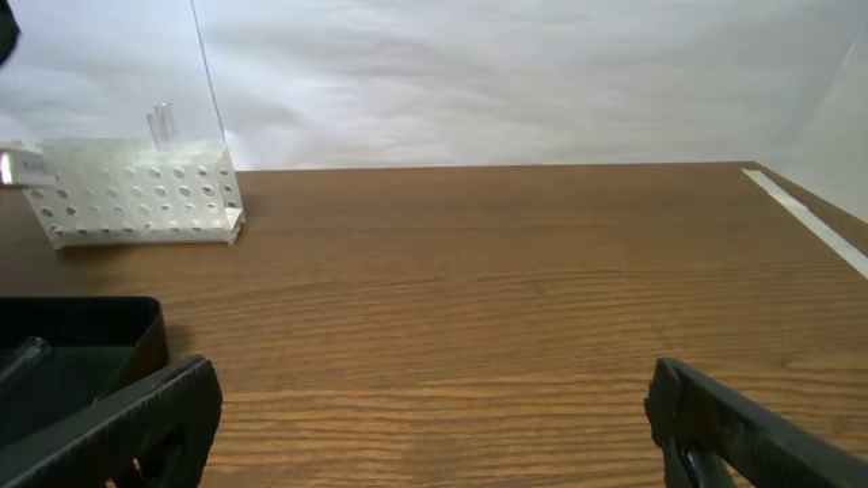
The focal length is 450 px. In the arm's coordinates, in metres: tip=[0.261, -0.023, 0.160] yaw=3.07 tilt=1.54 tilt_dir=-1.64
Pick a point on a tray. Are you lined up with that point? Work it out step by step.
Tray: at (95, 350)
Where the gripper would land if lowered vertically: below the image
Offset right in the image ≈ -0.255 m
Offset up in the image ≈ 0.172 m
Image right, in the arm's axes = (cos(yaw), sin(yaw)) = (cos(3.07), sin(3.07)) = (-0.997, 0.072)
Image up, in the arm's axes = (-sin(yaw), cos(yaw)) = (-0.072, -0.997)
Move = offset right * image right + offset up * image up = -0.255 * (-0.997, 0.072) + 0.172 * (-0.072, -0.997) = (0.242, -0.190) m
Target = tip + move = (0.261, -0.023) + (0.242, -0.190) = (0.503, -0.213) m
Length of the move = sqrt(0.242^2 + (-0.190)^2) = 0.308 m
Lined up (within 0.02 m)? 0.308 >= 0.02, so no
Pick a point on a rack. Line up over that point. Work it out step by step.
Rack: at (160, 122)
Where the gripper would land if lowered vertically: below the image
Offset right in the image ≈ -0.267 m
Offset up in the image ≈ 0.352 m
Image right, in the arm's axes = (cos(yaw), sin(yaw)) = (cos(3.07), sin(3.07)) = (-0.997, 0.072)
Image up, in the arm's axes = (-sin(yaw), cos(yaw)) = (-0.072, -0.997)
Move = offset right * image right + offset up * image up = -0.267 * (-0.997, 0.072) + 0.352 * (-0.072, -0.997) = (0.241, -0.370) m
Target = tip + move = (0.261, -0.023) + (0.241, -0.370) = (0.502, -0.393) m
Length of the move = sqrt(0.241^2 + (-0.370)^2) = 0.442 m
Already lined up (within 0.02 m)? 0.442 >= 0.02, so no
